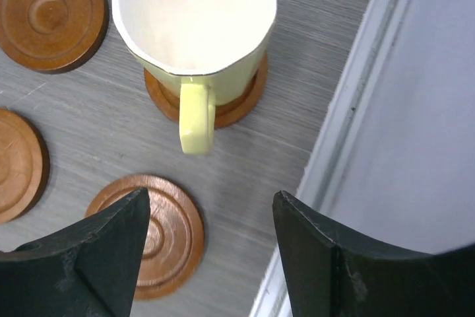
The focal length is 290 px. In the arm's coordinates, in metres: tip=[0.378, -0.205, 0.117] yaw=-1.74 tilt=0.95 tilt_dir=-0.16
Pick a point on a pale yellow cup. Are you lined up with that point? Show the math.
Pale yellow cup: pixel (206, 87)
Where the gripper would land, going straight down: (214, 190)
Gap right in the image ≈ -0.002 m
Gap up in the image ≈ 0.057 m
Image right, in the arm's axes = (cos(yaw), sin(yaw)) = (cos(-1.74), sin(-1.74)) = (-0.168, -0.986)
Image up, in the arm's axes = (-sin(yaw), cos(yaw)) = (0.986, -0.168)
Move = gap right × image right + gap up × image up = -0.002 × (-0.168, -0.986) + 0.057 × (0.986, -0.168) = (0.057, -0.008) m
Goal = tip + move = (0.378, -0.205) + (0.057, -0.008) = (0.435, -0.213) m
Length of the move = √(0.057² + (-0.008)²) = 0.058 m
Lined up (within 0.02 m)? 0.058 ≥ 0.02, so no
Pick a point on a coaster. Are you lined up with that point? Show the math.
Coaster: pixel (49, 31)
Where the gripper would land, going straight down: (214, 190)
Gap right in the image ≈ -0.153 m
Gap up in the image ≈ 0.148 m
Image right, in the arm's axes = (cos(yaw), sin(yaw)) = (cos(-1.74), sin(-1.74)) = (-0.168, -0.986)
Image up, in the arm's axes = (-sin(yaw), cos(yaw)) = (0.986, -0.168)
Move = gap right × image right + gap up × image up = -0.153 × (-0.168, -0.986) + 0.148 × (0.986, -0.168) = (0.172, 0.126) m
Goal = tip + move = (0.378, -0.205) + (0.172, 0.126) = (0.550, -0.079) m
Length of the move = √(0.172² + 0.126²) = 0.213 m
Lined up (within 0.02 m)? 0.213 ≥ 0.02, so no
